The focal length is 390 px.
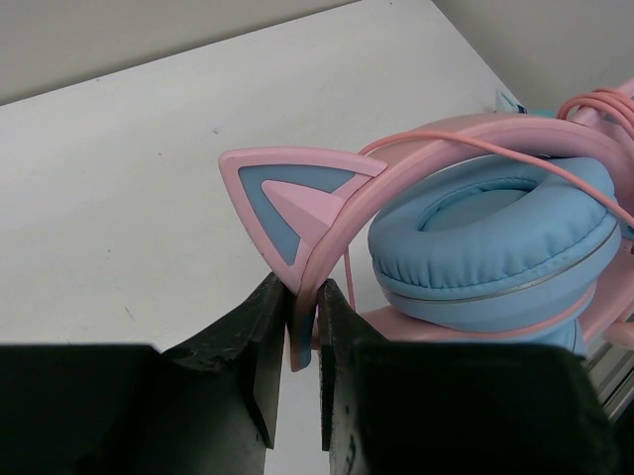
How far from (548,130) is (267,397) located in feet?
0.408

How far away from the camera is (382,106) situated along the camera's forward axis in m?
0.631

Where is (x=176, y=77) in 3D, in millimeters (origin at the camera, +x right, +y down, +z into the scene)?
(-203, -237, 560)

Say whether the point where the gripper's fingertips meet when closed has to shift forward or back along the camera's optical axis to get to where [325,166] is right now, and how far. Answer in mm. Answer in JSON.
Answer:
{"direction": "back", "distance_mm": 27}

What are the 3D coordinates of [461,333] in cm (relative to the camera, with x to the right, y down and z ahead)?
(5.3, 3.4, 14.3)

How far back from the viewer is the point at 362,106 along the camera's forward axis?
62.1cm

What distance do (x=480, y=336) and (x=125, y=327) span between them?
0.400m

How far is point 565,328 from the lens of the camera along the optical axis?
14.5 cm

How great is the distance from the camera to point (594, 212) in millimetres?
128

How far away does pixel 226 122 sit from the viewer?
1.811ft

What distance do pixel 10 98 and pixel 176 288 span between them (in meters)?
0.326

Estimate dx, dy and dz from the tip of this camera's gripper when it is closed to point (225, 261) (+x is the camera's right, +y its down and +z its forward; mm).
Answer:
(-107, 9, 330)

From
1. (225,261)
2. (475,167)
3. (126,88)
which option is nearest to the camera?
(475,167)

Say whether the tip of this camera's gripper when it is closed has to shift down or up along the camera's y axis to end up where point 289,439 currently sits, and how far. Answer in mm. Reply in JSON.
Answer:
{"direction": "down", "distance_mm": 202}

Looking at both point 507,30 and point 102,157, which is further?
point 507,30

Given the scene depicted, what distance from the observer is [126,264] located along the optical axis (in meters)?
0.451

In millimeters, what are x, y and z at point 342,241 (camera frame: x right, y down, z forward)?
(8, 0, 128)

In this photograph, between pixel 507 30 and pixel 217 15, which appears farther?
pixel 507 30

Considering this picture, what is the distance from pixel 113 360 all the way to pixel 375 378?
0.023 m

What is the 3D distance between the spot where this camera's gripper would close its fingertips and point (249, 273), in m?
0.341

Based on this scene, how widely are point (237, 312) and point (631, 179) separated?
0.153 m

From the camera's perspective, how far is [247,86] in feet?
1.912

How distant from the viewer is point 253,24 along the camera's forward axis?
61.3 cm

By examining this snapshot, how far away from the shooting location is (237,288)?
47.1 centimetres

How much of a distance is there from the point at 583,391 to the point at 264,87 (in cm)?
61.8

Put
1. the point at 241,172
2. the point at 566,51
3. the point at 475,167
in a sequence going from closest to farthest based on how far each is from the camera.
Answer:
the point at 241,172, the point at 475,167, the point at 566,51

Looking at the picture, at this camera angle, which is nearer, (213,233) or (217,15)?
(213,233)
